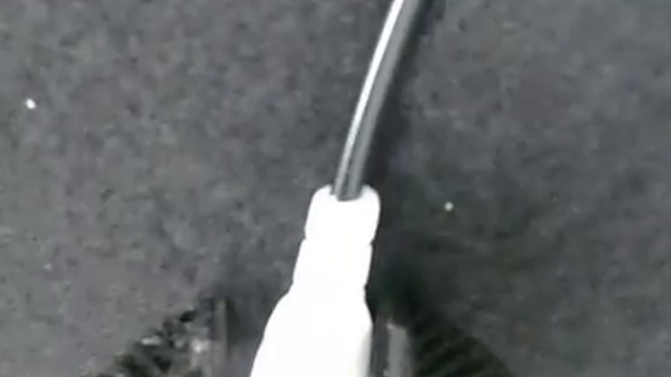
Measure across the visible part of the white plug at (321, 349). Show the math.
Real size ~ 1.7 cm
Endpoints: (266, 327), (371, 370)
Apparent size = sqrt((371 - 266)**2 + (370 - 327)**2) = 113 px
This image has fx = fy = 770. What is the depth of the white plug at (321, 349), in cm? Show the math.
Distance = focal length * real size / apparent size = 770 * 1.7 / 113 = 11.6 cm
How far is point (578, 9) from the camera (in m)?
0.085
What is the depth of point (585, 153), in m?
0.095
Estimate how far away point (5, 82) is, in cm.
9.9
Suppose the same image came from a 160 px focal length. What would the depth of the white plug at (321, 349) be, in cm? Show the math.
Distance = focal length * real size / apparent size = 160 * 1.7 / 113 = 2.4 cm
